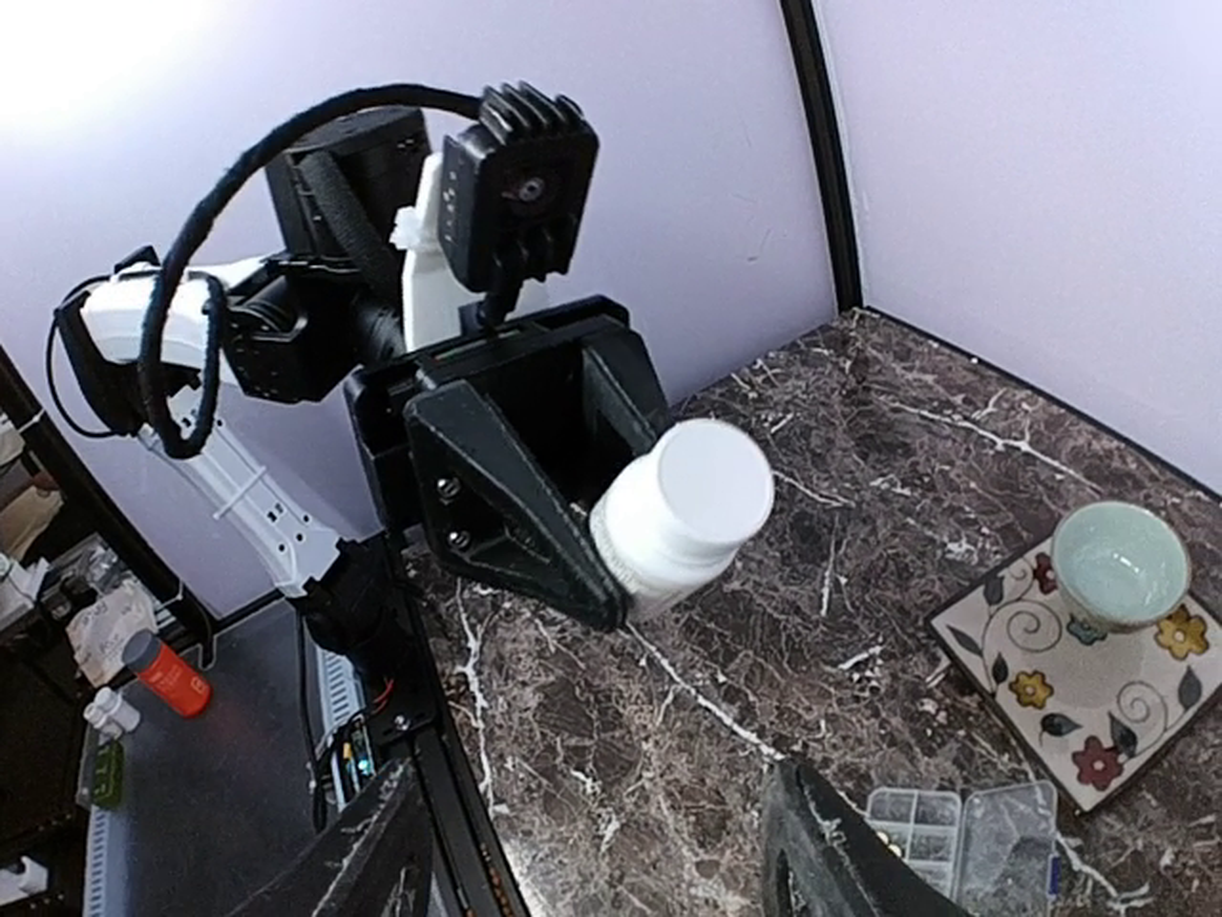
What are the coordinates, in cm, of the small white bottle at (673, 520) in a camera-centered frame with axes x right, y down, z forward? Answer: (1.6, 1.2, 12.9)
